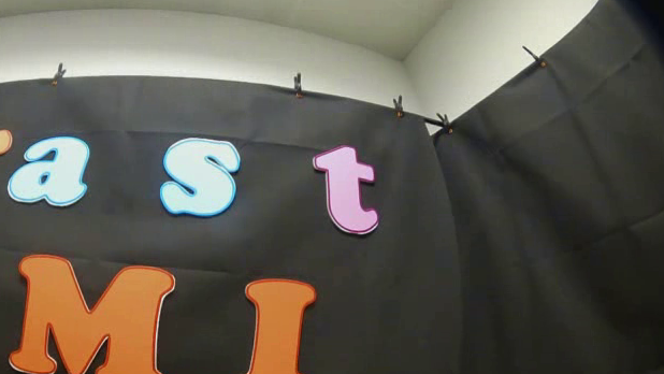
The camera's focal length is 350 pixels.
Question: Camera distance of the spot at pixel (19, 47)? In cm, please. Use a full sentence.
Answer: The spot at pixel (19, 47) lies at roughly 130.2 centimeters from the camera.

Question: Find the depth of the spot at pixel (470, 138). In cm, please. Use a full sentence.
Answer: Along the camera's viewing axis, the spot at pixel (470, 138) is 102.0 centimeters out.

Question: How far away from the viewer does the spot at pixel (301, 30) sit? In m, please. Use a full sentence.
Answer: From where the picture was taken, the spot at pixel (301, 30) is about 2.296 meters away.

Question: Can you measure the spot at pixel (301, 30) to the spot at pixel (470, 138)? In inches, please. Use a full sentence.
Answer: A straight line from the spot at pixel (301, 30) to the spot at pixel (470, 138) would be 69.9 inches long.

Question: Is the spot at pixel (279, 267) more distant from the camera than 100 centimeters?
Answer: nope

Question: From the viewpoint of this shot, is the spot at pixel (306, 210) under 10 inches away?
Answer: nope

